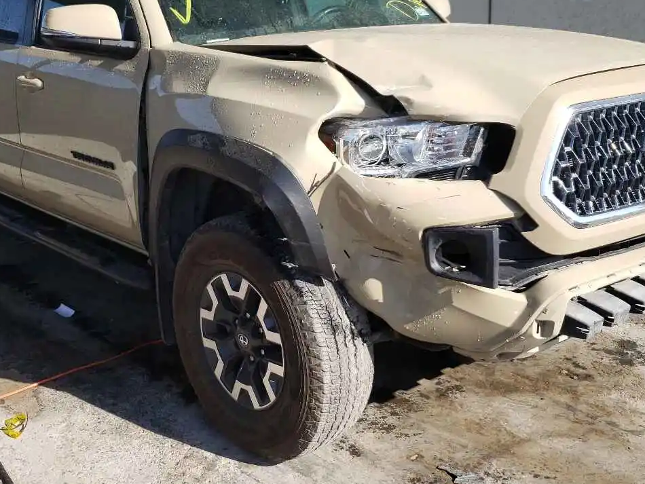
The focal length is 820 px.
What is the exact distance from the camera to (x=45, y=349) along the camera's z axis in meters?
4.07

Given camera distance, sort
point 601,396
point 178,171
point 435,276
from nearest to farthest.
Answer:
point 435,276
point 178,171
point 601,396

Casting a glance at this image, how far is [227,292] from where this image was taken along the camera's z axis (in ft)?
9.65

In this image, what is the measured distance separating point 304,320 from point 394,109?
730mm

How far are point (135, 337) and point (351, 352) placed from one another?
184 cm

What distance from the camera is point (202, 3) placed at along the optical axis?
3.45 m

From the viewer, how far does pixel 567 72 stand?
2674mm

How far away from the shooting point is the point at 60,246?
13.5 feet

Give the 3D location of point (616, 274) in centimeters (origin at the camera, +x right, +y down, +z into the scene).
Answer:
(91, 10, 265)

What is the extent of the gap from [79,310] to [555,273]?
2954 millimetres

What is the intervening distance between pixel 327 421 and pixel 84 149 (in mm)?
1714

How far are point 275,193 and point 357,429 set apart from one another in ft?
3.93

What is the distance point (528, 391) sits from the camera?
3.67 metres

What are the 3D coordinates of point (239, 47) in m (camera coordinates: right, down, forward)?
(-0.31, -0.73, 3.02)

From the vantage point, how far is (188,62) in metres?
3.04

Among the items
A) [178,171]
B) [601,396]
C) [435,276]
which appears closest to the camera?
[435,276]

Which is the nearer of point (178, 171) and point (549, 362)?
point (178, 171)

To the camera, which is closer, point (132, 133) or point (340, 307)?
point (340, 307)

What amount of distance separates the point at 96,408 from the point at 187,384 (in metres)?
0.42

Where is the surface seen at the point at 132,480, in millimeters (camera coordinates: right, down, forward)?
(-684, 854, 2960)

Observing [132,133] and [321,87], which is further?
[132,133]

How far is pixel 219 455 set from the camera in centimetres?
313

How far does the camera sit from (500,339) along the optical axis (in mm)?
2499
